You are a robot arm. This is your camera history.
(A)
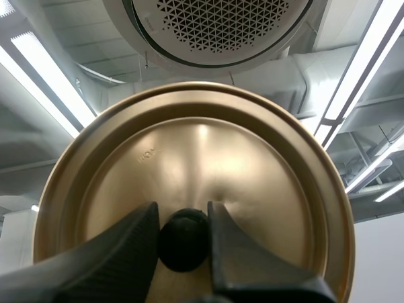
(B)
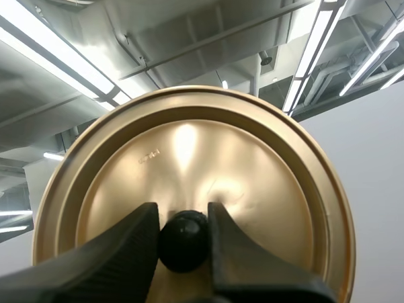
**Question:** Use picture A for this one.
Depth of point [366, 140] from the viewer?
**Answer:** 12.1 ft

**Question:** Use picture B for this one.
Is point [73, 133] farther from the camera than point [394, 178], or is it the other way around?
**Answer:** point [73, 133]

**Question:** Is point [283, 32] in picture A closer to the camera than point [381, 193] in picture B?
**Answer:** no

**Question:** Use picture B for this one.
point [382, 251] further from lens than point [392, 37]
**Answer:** no

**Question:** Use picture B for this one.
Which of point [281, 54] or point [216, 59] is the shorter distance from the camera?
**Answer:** point [216, 59]

